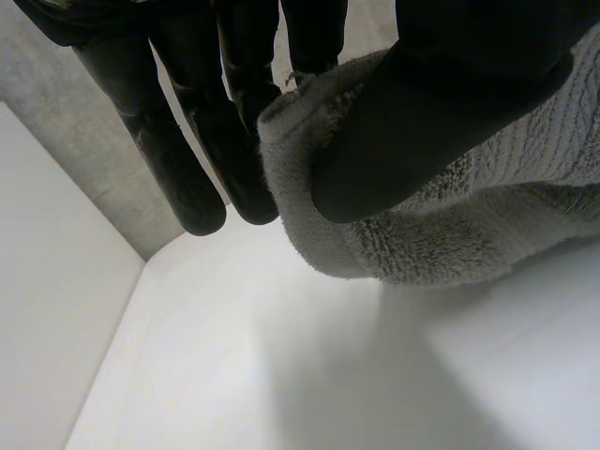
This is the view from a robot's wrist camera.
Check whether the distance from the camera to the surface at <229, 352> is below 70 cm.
Yes.
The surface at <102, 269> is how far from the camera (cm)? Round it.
53 cm.
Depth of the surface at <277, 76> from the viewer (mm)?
624 mm.
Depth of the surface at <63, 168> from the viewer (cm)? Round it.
61 cm.
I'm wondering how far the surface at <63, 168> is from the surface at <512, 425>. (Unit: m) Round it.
0.69 m.
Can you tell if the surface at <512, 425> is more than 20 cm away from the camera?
No.
